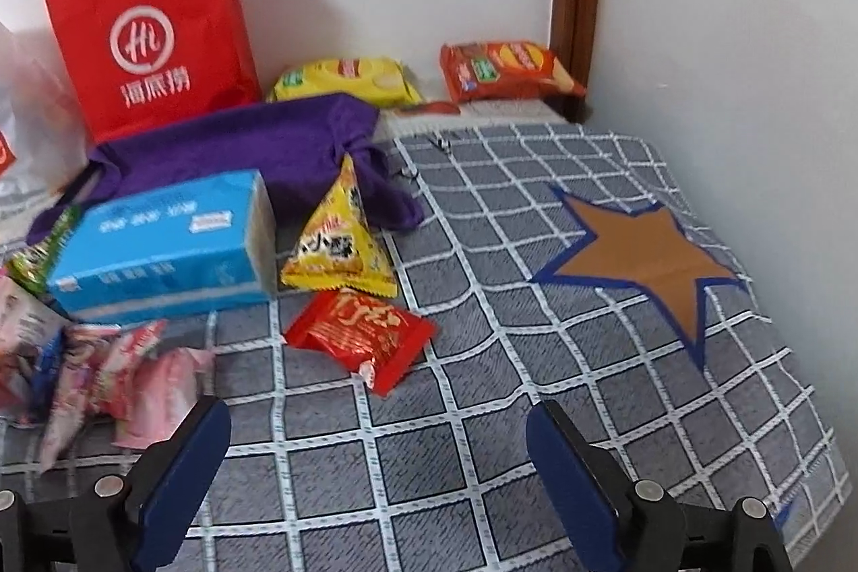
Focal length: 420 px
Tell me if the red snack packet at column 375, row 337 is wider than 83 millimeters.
No
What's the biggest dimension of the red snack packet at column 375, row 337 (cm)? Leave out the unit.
6.7
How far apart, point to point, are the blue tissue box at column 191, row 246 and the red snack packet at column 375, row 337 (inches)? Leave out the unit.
4.6
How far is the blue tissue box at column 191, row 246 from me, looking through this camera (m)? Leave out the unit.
0.224
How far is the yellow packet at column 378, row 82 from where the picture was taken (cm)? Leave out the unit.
47.0
